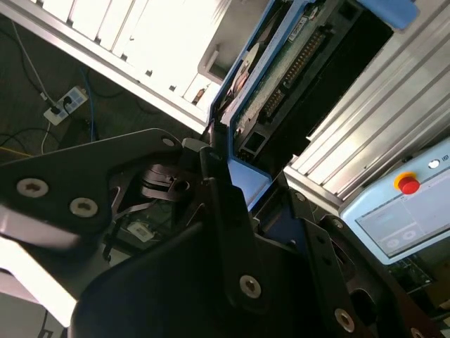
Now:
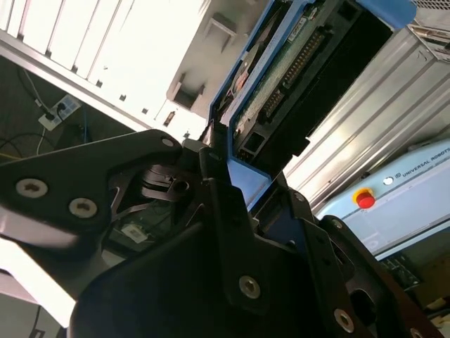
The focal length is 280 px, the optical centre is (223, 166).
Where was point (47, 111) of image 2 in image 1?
[53, 105]
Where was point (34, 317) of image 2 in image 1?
[42, 318]
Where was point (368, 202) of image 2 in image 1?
[411, 187]
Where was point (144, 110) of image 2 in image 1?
[171, 88]
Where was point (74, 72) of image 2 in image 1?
[98, 43]
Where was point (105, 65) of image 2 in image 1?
[131, 35]
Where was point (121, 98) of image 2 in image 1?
[148, 73]
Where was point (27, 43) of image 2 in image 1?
[47, 9]
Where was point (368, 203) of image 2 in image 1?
[412, 188]
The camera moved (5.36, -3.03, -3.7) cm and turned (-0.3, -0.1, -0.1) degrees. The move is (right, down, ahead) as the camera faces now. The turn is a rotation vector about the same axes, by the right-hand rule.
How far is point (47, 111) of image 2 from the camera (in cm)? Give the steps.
In image 1: (53, 105)
Lens distortion: small
Without the rotation = (53, 105) rotated by (0.3, 0.1, 0.1) degrees = (54, 103)
Disparity in y = 103 - 111 = -8 px, too small to triangulate
Depth ≈ 131.2 cm
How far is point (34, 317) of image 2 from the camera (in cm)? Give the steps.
In image 1: (42, 318)
Lens distortion: small
Without the rotation = (42, 318) rotated by (0.3, 0.1, 0.1) degrees = (43, 316)
Disparity in x = 43 - 34 = 9 px, too small to triangulate
Depth ≈ 89.1 cm
